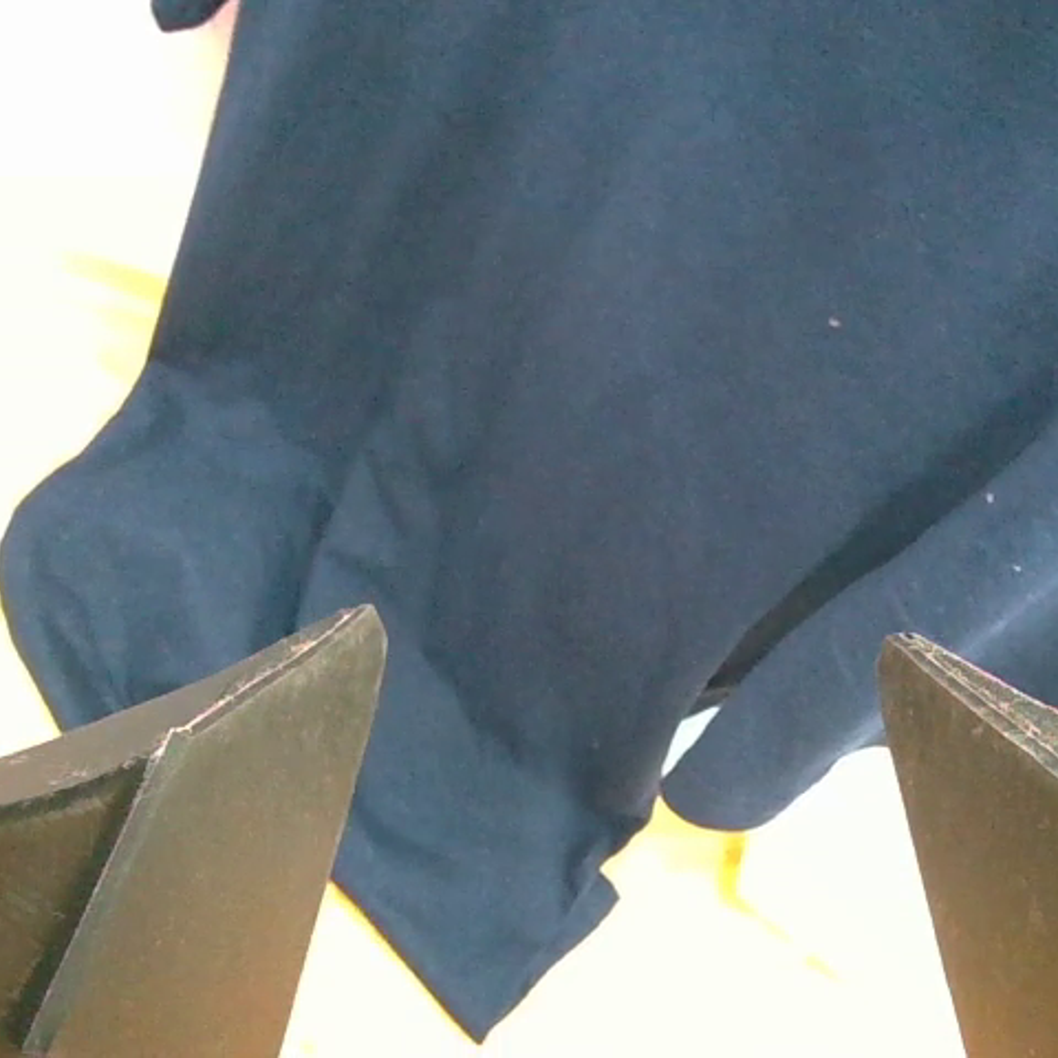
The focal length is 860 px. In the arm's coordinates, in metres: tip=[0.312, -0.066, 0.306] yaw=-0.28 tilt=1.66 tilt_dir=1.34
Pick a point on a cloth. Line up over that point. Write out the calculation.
Cloth: pixel (600, 336)
Spot straight below the gripper: (278, 1057)
Offset right in the image ~ 0.008 m
Offset up in the image ~ 0.173 m
Image right, in the arm's axes = (cos(yaw), sin(yaw)) = (cos(-0.28), sin(-0.28)) = (0.961, -0.276)
Image up, in the arm's axes = (-sin(yaw), cos(yaw)) = (0.276, 0.961)
Move = offset right * image right + offset up * image up = 0.008 * (0.961, -0.276) + 0.173 * (0.276, 0.961) = (0.055, 0.164) m
Goal = tip + move = (0.312, -0.066) + (0.055, 0.164) = (0.367, 0.098) m
Length of the move = sqrt(0.055**2 + 0.164**2) = 0.173 m
Lined up before the move (within 0.02 m)? 0.173 >= 0.02, so no
